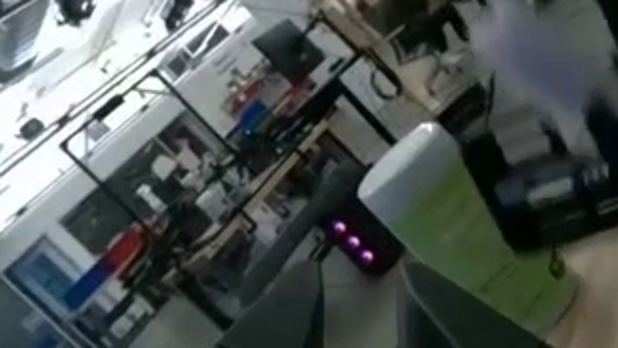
Which of these two is further from the camera: point 15,27, point 59,233?
Point 59,233

in the picture how much farther away point 13,69 is than point 581,215
I need it in metres.
3.51 m

What distance separates point 15,27 from point 411,87, in metres?
2.39 m

Roughly how far is point 581,215 from point 59,233 in the actual scene, in metres?
4.11 m

